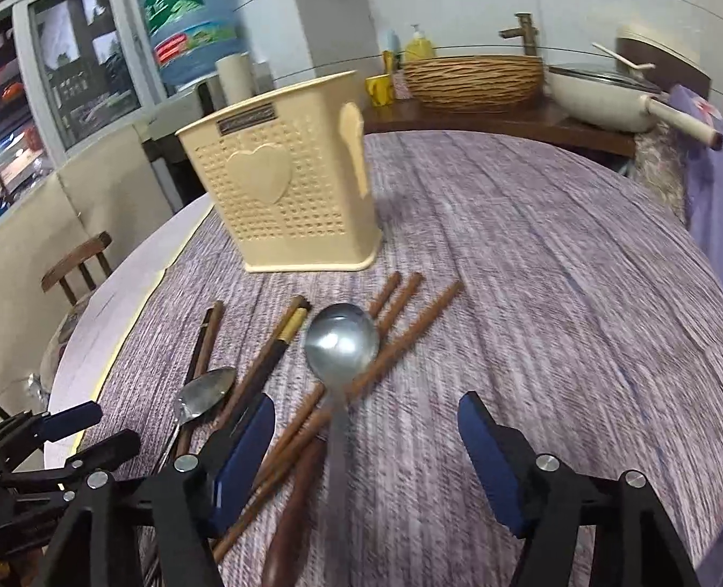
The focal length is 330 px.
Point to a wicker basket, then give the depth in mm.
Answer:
[472,80], 588 mm

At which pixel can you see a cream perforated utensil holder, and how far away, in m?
[290, 201], 0.247 m

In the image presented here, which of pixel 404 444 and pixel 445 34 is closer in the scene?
pixel 404 444

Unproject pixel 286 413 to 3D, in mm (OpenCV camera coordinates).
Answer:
(-45, 71, 184)

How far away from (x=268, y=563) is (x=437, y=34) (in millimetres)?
1285

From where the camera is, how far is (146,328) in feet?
0.940

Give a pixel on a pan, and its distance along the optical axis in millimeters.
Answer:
[601,99], 432 millimeters

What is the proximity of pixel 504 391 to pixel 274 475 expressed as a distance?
0.432 feet

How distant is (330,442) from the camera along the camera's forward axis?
161 mm

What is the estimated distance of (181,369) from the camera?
232 millimetres

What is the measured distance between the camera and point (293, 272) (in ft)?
0.976

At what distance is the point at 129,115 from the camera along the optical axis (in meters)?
0.773

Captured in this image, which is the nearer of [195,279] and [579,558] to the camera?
[579,558]

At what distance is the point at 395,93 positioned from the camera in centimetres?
95.4

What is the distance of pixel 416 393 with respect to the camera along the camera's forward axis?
17.7 centimetres

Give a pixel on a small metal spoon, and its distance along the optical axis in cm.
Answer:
(206, 389), 20.1 cm

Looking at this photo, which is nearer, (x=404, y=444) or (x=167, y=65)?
(x=404, y=444)

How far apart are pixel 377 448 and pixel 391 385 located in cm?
4.0

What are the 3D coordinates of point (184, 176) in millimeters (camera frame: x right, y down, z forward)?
(-569, -384, 913)

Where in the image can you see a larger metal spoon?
(343, 341)

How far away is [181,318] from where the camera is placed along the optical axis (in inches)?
11.13

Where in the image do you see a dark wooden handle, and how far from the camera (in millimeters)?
(290, 529), 123 millimeters

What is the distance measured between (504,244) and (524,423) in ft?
0.537
